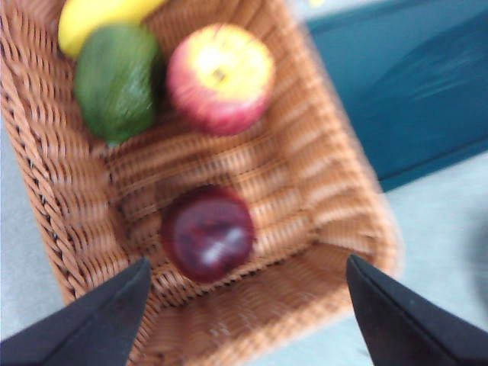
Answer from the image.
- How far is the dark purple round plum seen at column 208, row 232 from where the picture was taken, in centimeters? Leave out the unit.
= 20.0
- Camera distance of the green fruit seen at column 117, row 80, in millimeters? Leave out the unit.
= 215
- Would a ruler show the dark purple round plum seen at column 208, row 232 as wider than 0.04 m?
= yes
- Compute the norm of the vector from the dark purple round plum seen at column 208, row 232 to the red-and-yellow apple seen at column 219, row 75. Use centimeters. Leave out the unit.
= 9.5
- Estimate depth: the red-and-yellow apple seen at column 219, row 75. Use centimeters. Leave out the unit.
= 21.0
